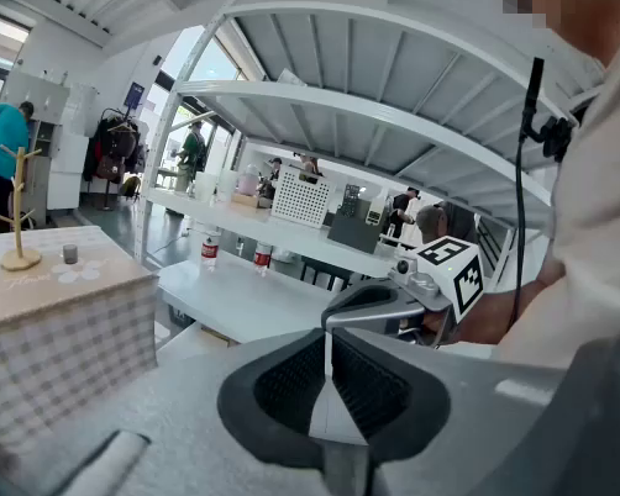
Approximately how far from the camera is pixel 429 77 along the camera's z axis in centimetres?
55.5

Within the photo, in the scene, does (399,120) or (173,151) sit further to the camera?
(173,151)

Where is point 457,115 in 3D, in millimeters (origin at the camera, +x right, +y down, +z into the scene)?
(793, -733, 692)

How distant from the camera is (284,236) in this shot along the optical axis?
0.503 meters

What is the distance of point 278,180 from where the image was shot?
2.445 feet

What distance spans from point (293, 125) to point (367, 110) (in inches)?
15.82

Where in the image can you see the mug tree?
(20, 215)

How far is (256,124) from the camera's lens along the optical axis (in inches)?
32.21

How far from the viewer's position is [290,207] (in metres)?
0.785

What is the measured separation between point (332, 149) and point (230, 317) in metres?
0.960

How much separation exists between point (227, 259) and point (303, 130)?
0.909 metres

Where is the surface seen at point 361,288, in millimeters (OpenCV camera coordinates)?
(62, 50, 221)

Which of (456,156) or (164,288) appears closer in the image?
(456,156)

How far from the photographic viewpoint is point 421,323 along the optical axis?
0.186 m

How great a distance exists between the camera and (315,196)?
2.524ft

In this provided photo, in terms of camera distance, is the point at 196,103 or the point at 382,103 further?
the point at 196,103

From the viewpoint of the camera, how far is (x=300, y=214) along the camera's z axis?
794 mm

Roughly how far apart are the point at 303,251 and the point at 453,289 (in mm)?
385
